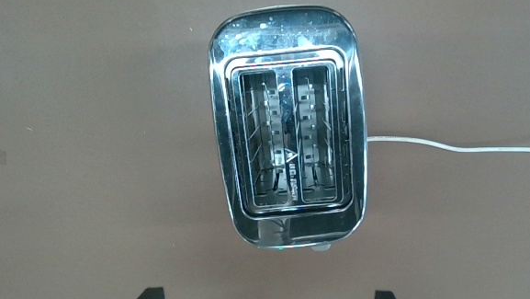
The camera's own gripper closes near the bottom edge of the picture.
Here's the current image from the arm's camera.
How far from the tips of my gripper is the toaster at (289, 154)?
Roughly 22.8 cm.
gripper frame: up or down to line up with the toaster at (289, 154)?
Up.
